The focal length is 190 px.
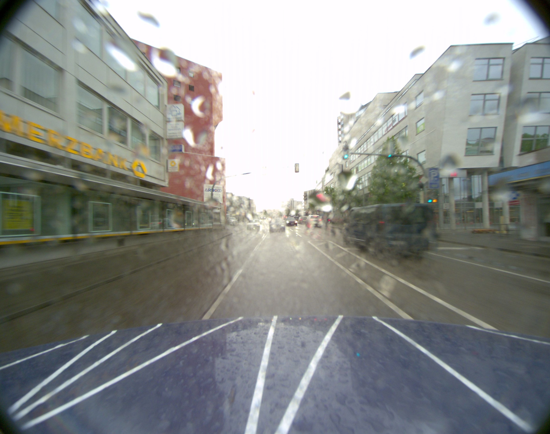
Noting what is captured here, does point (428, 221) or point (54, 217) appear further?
point (54, 217)

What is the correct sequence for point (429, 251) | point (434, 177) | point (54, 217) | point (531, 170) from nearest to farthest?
point (429, 251), point (54, 217), point (531, 170), point (434, 177)

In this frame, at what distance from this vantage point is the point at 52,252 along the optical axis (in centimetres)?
662

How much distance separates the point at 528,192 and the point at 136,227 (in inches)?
810

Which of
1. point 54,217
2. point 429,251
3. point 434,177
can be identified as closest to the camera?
point 429,251

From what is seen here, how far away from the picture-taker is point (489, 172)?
24679 millimetres

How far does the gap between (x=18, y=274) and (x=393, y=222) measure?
10.9 m

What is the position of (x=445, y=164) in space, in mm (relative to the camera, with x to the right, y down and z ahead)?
(19488, -6239, 22246)

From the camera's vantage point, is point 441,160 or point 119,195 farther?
point 441,160

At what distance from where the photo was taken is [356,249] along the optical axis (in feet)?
29.4

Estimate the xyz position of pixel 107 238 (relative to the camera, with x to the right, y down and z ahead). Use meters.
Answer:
(-7.14, 0.80, 8.19)

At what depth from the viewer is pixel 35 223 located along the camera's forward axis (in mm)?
6069

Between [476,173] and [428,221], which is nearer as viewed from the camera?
[428,221]

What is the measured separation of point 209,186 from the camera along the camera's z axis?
31.4 metres

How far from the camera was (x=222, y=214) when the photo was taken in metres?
32.4

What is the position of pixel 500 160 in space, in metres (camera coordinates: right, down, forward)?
(26.64, -7.01, 22.93)

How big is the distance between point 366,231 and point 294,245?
4.68m

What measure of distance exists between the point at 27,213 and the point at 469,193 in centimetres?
3774

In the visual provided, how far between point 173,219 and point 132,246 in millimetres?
3692

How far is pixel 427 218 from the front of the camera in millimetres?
5436

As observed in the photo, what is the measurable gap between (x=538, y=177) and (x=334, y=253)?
28.5 feet

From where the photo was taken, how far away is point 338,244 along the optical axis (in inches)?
421

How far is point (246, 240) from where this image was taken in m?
14.1
